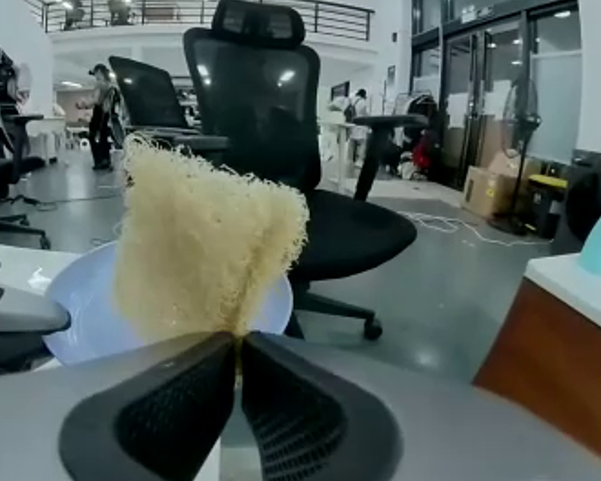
| range to the surface at (201,285) | 0.11 metres |
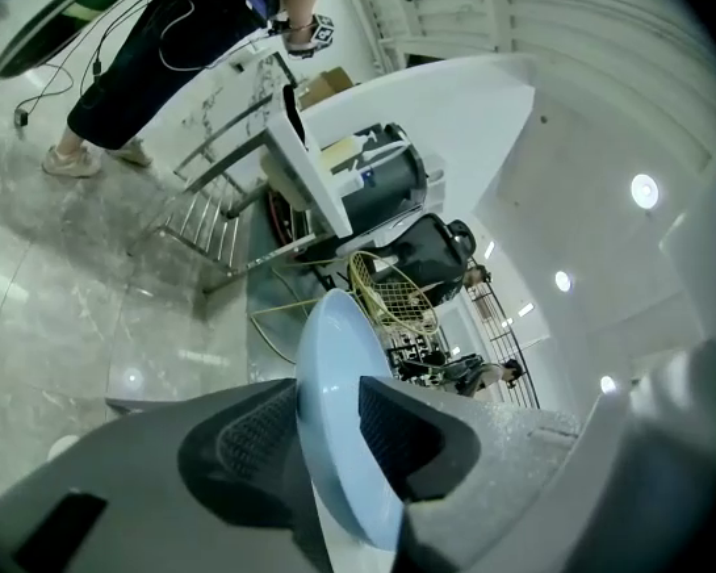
| range to the surface at (197,309) | 0.72 metres |
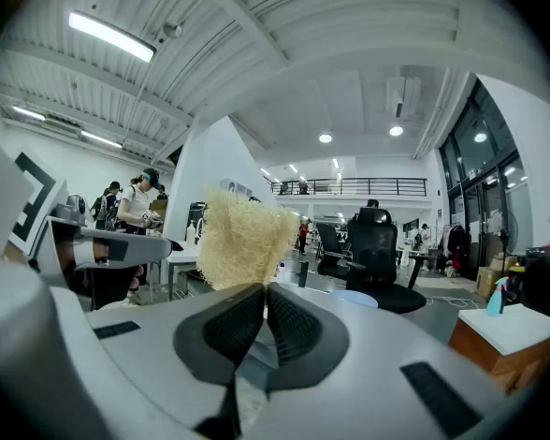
| range to the surface at (289,221) | 0.10 metres |
